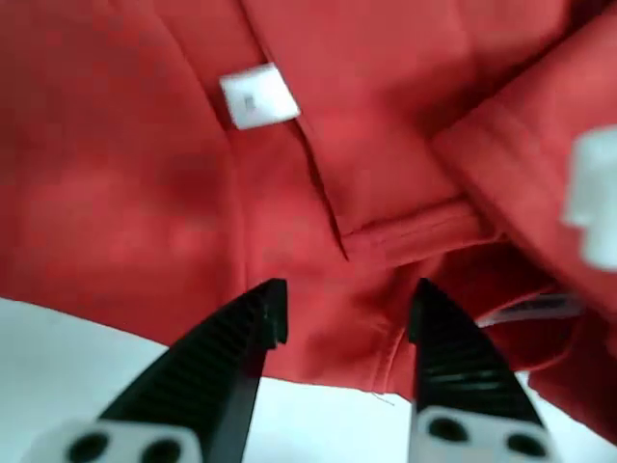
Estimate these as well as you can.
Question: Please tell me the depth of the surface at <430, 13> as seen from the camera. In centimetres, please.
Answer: Around 12.9 cm.

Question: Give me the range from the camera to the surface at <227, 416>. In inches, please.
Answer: That's 3.3 in.

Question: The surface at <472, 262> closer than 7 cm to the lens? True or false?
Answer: false

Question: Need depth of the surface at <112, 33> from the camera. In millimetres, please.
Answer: Depth: 133 mm.

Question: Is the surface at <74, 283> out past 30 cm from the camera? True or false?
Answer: false

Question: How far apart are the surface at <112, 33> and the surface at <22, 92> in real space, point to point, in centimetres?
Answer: Around 3.6 cm, point to point.

